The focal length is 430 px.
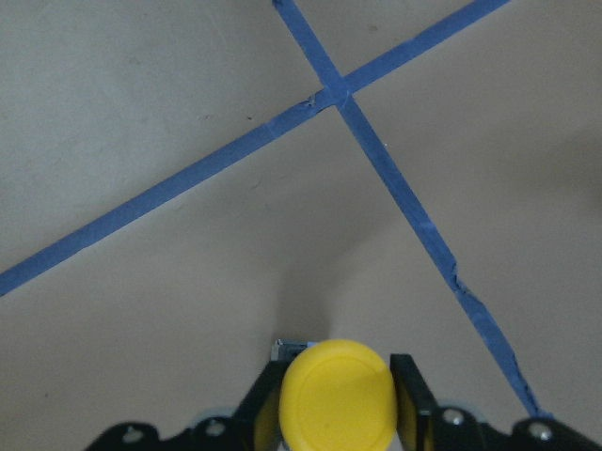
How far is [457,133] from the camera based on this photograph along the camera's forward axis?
0.220m

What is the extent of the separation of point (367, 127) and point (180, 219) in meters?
0.105

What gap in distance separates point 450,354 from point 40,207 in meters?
0.214

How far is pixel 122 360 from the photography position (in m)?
0.209

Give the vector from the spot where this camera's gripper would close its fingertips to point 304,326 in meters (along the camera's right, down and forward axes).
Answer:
(-0.012, -0.010, 0.051)

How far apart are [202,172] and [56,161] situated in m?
0.074

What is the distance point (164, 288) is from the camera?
21.2cm

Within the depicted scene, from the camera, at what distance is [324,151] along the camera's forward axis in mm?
219

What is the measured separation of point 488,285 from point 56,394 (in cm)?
21.5

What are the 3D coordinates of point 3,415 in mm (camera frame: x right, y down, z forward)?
(-145, 93, 206)

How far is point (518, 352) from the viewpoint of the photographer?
21.0 cm

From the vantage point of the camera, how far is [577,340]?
0.211 meters

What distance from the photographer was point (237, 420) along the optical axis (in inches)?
4.37

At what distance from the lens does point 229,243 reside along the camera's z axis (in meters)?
0.214

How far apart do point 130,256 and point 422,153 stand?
15.4cm

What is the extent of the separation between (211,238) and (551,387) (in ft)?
0.591

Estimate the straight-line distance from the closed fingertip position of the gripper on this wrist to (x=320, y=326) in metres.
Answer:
0.052

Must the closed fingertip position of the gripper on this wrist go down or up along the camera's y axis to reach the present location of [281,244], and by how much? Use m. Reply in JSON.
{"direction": "up", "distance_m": 0.049}

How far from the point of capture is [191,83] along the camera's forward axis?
0.222 metres

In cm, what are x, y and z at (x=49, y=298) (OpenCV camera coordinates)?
(-12.5, 3.7, 21.2)

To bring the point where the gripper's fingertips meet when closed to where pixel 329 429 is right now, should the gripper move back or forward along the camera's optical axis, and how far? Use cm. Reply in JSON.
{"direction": "back", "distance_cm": 2.6}

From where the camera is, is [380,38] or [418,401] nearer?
[418,401]

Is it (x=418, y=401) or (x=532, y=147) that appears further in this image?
(x=532, y=147)

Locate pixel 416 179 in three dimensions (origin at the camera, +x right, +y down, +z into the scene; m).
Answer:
(0.055, -0.021, 0.218)

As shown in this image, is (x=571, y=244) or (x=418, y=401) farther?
(x=571, y=244)
